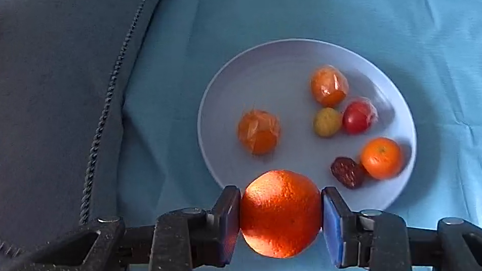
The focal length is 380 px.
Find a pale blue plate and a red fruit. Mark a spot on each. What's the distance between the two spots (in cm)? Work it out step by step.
Pale blue plate: at (269, 77), depth ≈ 37.4 cm
Red fruit: at (359, 116), depth ≈ 34.4 cm
Difference in the image plane ≈ 9.2 cm
Depth difference = 37.4 - 34.4 = 3.0 cm
Total distance = √(difference in the image plane² + depth difference²) = √(9.2² + 3.0²) = 9.7 cm
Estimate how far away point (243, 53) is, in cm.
36.9
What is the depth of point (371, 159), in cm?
31.9
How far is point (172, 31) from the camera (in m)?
0.415
